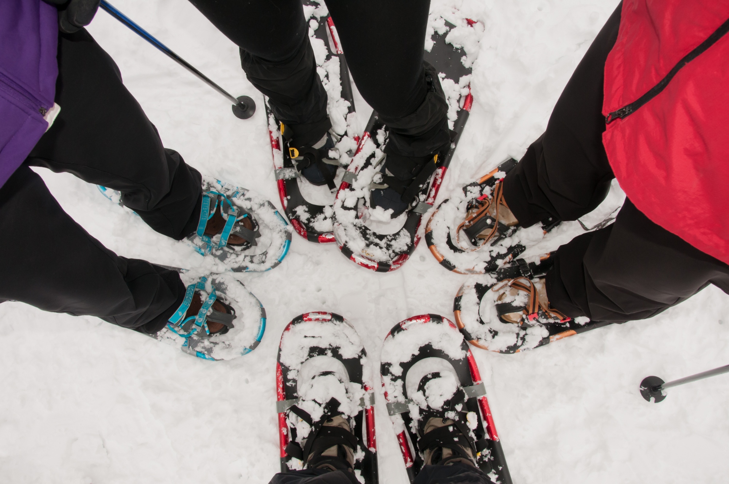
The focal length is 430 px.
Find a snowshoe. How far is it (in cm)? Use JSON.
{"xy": [369, 157], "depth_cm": 104.7}
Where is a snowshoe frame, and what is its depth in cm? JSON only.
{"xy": [284, 159], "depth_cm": 107.4}
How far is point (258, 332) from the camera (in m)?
1.022
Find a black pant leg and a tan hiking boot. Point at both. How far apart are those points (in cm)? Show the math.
Black pant leg: at (115, 141), depth: about 67.5 cm
Tan hiking boot: at (335, 448), depth: about 88.7 cm
Offset across the image: about 66.8 cm
Depth offset = 88.7 - 67.5 = 21.2 cm
Total distance = sqrt(offset across the image^2 + depth offset^2) = sqrt(66.8^2 + 21.2^2) = 70.1 cm
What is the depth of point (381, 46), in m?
0.610
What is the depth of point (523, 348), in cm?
98.3
